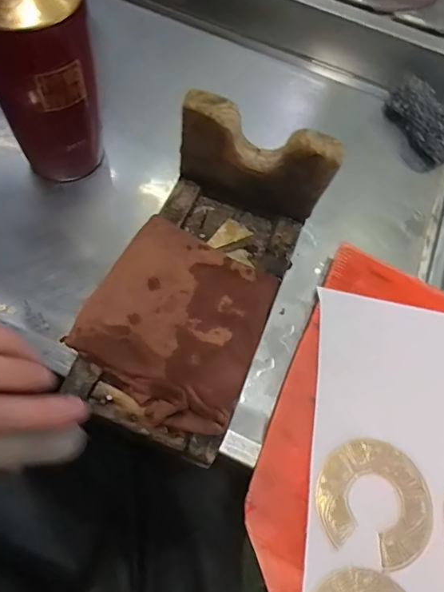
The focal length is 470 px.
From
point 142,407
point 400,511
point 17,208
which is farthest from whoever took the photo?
point 17,208

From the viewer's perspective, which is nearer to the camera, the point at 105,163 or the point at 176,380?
the point at 176,380

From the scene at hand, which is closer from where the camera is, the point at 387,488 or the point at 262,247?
the point at 387,488

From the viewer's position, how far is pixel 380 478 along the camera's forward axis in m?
0.368

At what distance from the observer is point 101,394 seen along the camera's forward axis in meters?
0.327

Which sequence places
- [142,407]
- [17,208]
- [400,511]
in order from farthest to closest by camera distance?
[17,208] → [400,511] → [142,407]

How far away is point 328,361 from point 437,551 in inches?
5.80

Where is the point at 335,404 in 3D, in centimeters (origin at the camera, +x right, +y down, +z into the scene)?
(8.9, 8.5, 38.8)

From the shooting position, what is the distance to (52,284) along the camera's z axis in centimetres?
39.4

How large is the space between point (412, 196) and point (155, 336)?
1.013 ft

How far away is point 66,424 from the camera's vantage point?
25.2 cm

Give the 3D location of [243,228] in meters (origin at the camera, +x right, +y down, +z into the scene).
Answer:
(0.019, -0.061, 0.415)

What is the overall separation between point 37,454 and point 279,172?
0.243 m

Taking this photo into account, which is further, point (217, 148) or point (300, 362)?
point (300, 362)

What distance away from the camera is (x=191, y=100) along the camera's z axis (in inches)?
11.93

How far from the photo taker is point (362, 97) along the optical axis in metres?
0.542

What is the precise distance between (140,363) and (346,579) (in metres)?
0.205

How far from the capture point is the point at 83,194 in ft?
1.415

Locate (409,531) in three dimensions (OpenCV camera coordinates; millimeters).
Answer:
(133, 167, 361)

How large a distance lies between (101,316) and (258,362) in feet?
0.450

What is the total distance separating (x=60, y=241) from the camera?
1.343 feet

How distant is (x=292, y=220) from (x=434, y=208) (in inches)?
6.80

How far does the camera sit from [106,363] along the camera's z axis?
0.336m
